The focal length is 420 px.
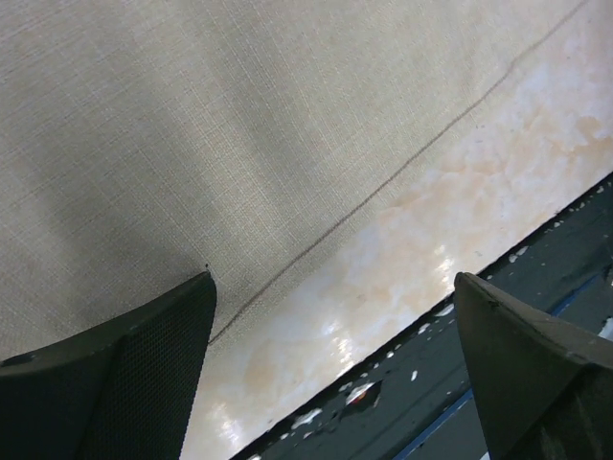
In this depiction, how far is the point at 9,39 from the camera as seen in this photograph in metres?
0.116

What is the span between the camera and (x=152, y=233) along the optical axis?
143 millimetres

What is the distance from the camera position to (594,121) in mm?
257

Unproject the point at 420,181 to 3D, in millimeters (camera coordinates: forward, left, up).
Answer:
(196, -55, 23)

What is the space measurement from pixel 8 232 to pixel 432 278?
0.178 meters

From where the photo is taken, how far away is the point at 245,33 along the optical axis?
0.144 meters

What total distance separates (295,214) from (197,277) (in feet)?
0.152

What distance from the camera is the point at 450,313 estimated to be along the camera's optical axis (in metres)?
0.223

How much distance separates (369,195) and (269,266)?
54 millimetres

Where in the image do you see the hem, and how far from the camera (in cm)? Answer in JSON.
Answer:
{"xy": [381, 182], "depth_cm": 18.5}

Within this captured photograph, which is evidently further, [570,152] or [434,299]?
[570,152]

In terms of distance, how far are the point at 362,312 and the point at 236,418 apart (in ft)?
0.234

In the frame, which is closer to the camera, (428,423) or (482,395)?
(482,395)

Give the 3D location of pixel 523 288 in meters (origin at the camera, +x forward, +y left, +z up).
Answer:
(0.252, -0.137, -0.037)

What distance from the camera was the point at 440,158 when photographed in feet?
0.652

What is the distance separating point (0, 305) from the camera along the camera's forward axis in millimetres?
127

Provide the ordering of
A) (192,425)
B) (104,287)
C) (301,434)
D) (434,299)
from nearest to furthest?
1. (104,287)
2. (192,425)
3. (301,434)
4. (434,299)

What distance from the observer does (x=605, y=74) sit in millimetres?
253
